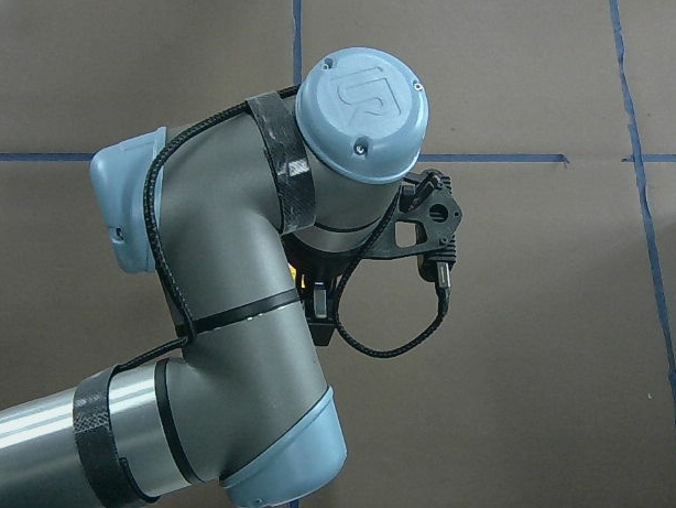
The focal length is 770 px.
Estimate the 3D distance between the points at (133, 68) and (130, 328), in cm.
32.6
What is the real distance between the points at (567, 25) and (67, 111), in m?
0.63
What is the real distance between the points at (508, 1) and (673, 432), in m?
0.55
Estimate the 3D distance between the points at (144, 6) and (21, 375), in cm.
48.0
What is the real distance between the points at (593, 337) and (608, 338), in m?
0.01
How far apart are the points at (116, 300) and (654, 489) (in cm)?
58.8
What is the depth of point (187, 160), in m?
0.42
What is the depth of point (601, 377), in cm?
81.5
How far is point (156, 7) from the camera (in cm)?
97.7
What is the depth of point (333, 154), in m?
0.43
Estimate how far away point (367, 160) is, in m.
0.42
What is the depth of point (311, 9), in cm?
97.5
